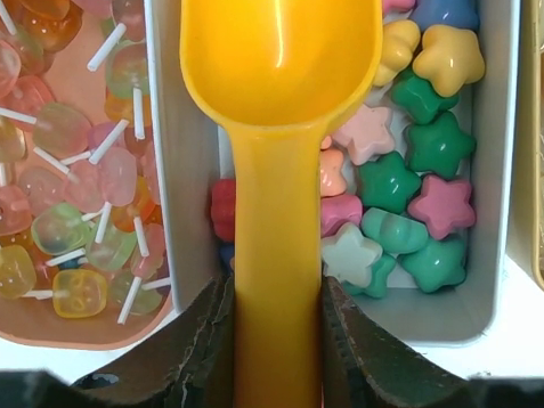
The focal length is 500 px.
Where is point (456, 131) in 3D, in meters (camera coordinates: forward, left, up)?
(0.171, -0.064, 0.025)

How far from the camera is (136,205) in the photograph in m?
0.193

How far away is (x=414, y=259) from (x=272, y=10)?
9.9cm

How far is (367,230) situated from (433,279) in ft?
0.098

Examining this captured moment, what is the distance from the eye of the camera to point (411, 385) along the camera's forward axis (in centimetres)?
6.9

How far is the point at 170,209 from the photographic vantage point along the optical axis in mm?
157

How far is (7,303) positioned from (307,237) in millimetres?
145

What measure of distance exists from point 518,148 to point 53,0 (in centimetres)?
17.4

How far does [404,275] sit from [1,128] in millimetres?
171

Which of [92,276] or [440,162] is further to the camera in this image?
[92,276]

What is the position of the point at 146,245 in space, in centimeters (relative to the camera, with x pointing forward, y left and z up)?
(19.1, 4.8, -1.6)

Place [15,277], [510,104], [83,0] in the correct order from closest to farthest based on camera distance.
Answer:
[510,104] → [83,0] → [15,277]

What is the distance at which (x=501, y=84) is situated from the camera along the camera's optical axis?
0.464 feet

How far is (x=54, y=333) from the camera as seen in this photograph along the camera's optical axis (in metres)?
0.196

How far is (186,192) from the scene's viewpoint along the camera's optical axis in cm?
16.9

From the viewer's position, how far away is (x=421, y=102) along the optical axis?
169 mm

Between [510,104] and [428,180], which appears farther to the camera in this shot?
[428,180]

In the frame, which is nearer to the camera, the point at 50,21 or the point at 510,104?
the point at 510,104

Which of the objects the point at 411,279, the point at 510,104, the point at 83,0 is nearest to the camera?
the point at 510,104

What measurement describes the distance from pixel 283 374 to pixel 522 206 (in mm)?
94

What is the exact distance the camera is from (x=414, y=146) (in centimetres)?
17.5

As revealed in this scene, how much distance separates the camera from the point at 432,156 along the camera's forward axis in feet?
0.566

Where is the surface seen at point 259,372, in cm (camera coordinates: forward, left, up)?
(11.6, 0.3, -4.0)
